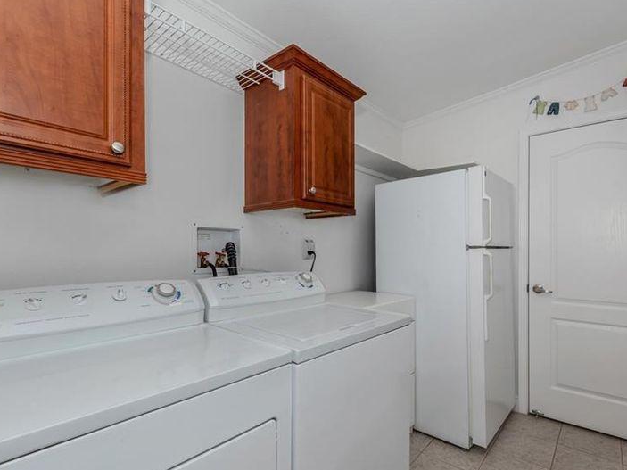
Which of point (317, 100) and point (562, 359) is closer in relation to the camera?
point (317, 100)

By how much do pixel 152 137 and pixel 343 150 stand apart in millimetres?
1004

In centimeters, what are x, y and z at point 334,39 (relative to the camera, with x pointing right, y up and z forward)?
(13, 115, 217)

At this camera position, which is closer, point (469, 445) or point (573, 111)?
point (469, 445)

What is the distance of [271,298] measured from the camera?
1.60 m

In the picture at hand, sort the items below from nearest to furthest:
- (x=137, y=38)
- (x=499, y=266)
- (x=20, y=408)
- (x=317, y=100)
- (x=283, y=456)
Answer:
(x=20, y=408)
(x=283, y=456)
(x=137, y=38)
(x=317, y=100)
(x=499, y=266)

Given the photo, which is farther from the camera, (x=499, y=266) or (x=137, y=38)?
(x=499, y=266)

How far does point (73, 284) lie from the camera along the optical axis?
1.20 m

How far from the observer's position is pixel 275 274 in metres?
1.74

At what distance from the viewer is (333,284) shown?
8.25ft

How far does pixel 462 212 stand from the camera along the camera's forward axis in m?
2.07

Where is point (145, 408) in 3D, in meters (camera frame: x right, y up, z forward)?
(-0.35, -0.37, 0.70)

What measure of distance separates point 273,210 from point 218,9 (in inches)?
41.7

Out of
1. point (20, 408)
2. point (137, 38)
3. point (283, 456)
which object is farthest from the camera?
point (137, 38)

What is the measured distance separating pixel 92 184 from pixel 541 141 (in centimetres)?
282

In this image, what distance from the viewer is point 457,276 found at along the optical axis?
2075 millimetres

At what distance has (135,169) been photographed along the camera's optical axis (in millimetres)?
1255

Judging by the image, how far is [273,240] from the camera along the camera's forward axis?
2.11m

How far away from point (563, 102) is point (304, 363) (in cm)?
266

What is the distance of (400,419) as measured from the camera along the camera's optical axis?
1.39 meters

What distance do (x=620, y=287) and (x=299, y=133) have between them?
7.48 feet

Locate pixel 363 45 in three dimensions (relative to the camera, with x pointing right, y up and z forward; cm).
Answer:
(32, 115, 222)

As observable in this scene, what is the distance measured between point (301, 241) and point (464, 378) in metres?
1.36
